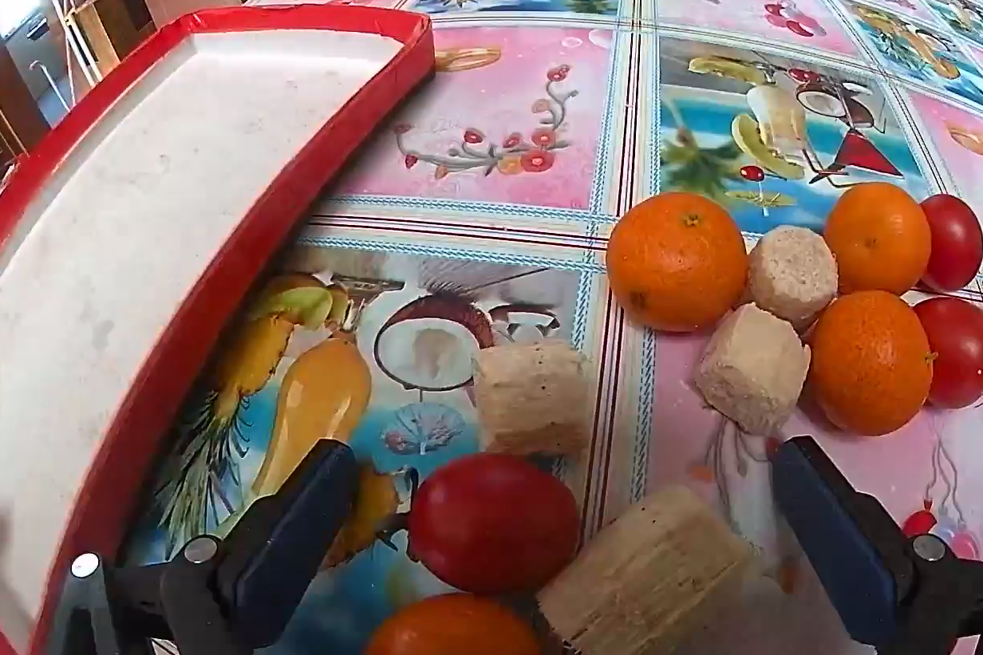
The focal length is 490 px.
narrower than 0.02 meters, the orange near column 675, row 254? Write 1 for yes and 0 for no.
0
Depth to the red-rimmed white tray near column 262, row 106, please. (Unit: m)
Roughly 0.187 meters from the viewpoint.
Which object lies further away from the lens, the red tomato near column 493, row 523 or the orange near column 675, row 254?
It's the orange.
